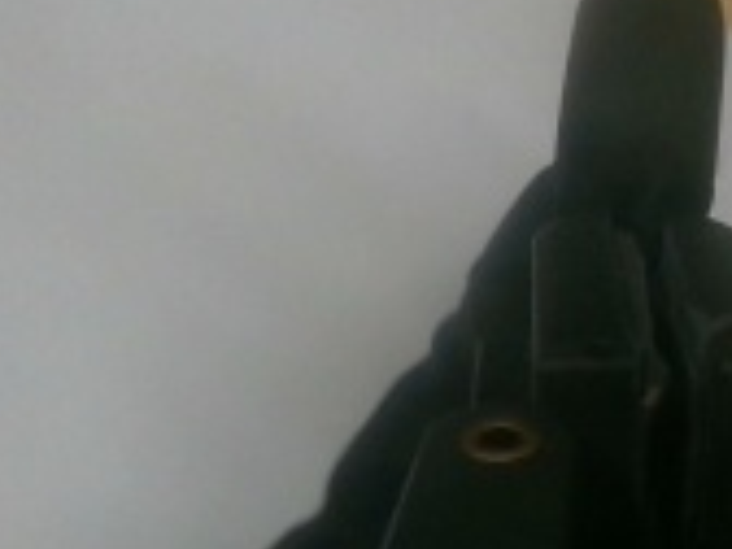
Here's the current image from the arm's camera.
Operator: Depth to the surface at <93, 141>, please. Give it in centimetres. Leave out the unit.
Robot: 24.4
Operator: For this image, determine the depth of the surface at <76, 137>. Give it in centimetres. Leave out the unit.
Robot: 24.5
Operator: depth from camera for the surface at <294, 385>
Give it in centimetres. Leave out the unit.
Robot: 20.3
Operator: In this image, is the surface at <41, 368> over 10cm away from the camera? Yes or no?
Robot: Yes.
